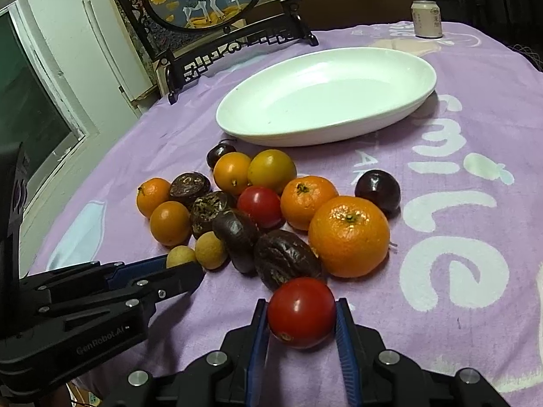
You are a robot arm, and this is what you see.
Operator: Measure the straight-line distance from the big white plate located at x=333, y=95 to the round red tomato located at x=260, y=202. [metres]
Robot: 0.199 metres.
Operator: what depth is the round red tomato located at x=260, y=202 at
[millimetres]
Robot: 181 millimetres.
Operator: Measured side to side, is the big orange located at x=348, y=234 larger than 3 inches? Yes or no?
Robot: No.
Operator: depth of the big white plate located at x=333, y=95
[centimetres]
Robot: 29.5 centimetres.
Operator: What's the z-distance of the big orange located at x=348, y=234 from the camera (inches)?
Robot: 5.3 inches.
